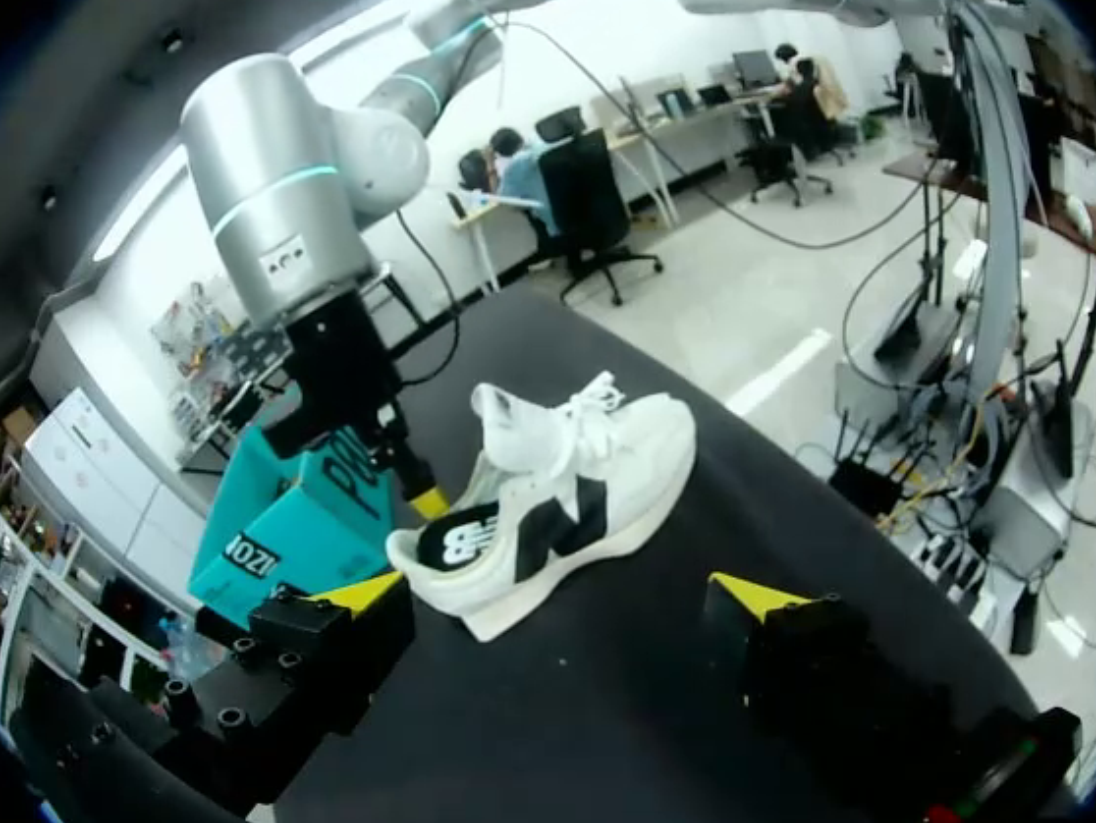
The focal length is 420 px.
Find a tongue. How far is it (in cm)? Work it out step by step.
Pixel: (517, 429)
Opposite edges: (515, 397), (515, 472)
Span in pixels = 472 - 397 = 75 px
Physical span ≈ 5.4 cm
Depth = focal length * physical span / span in pixels = 420 * 5.4 / 75 = 30.2 cm
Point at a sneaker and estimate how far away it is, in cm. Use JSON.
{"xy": [574, 480], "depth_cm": 32.4}
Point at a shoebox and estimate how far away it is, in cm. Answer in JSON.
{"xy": [305, 523], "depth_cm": 37.9}
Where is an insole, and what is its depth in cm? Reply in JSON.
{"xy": [452, 543], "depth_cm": 32.4}
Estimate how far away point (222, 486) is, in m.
0.535
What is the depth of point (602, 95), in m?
2.638
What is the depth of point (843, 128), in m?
2.556
